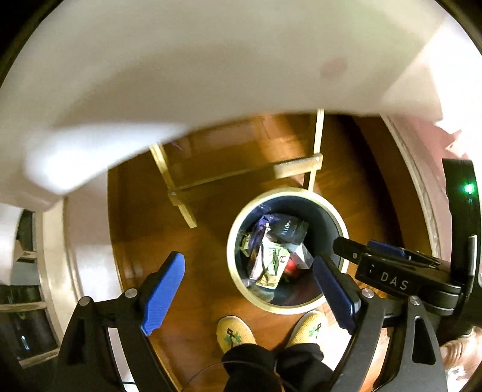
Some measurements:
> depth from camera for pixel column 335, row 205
0.624 metres
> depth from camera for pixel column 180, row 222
0.607 metres
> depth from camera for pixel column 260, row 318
0.527 metres
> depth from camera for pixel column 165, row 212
0.615 metres
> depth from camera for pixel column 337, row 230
0.354 metres
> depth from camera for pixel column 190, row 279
0.557 metres
